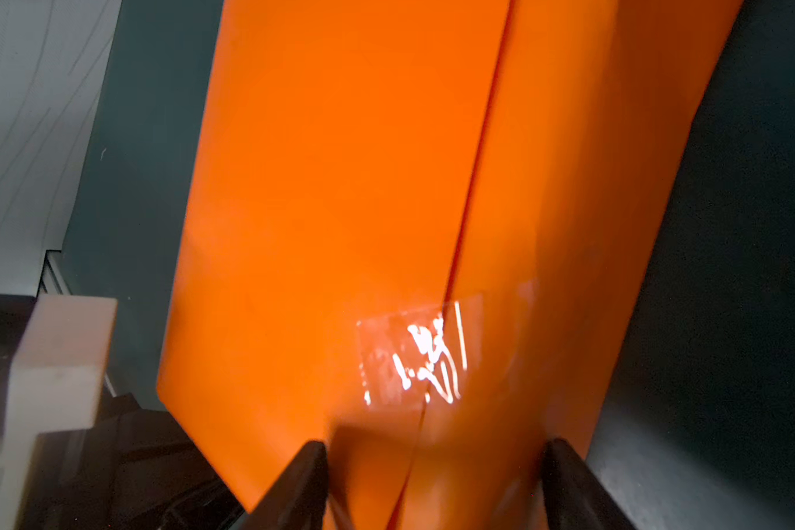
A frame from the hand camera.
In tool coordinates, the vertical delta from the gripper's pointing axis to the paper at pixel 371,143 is 7cm up.
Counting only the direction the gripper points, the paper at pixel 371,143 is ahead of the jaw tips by 3cm.
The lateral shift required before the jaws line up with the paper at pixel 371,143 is 1cm left.
